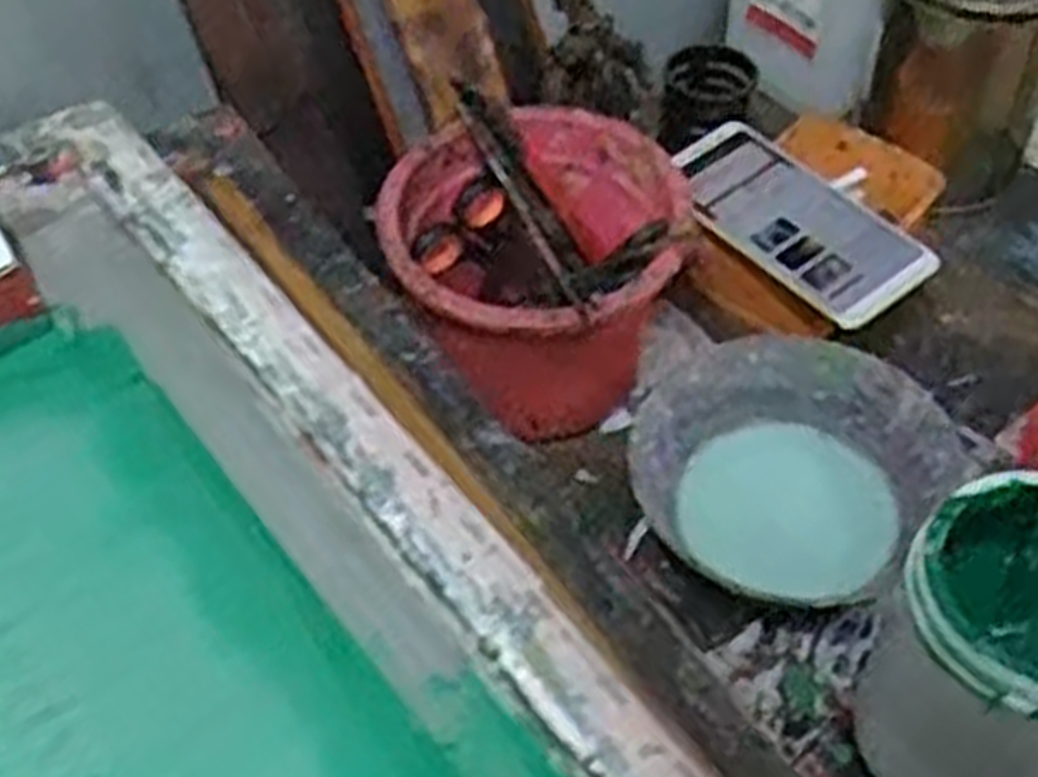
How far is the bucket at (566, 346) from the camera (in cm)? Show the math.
Opposite edges: (532, 106), (532, 441)
Actual size ~ 17.3 cm
Apparent size = 441 - 106 = 335 px
Focal length ~ 1360 px
Distance from the camera = focal length * actual size / apparent size = 1360 * 17.3 / 335 = 70.2 cm
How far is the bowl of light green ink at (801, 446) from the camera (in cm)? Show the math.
Opposite edges: (627, 472), (981, 472)
Actual size ~ 17.8 cm
Apparent size = 981 - 627 = 354 px
Distance from the camera = focal length * actual size / apparent size = 1360 * 17.8 / 354 = 68.4 cm
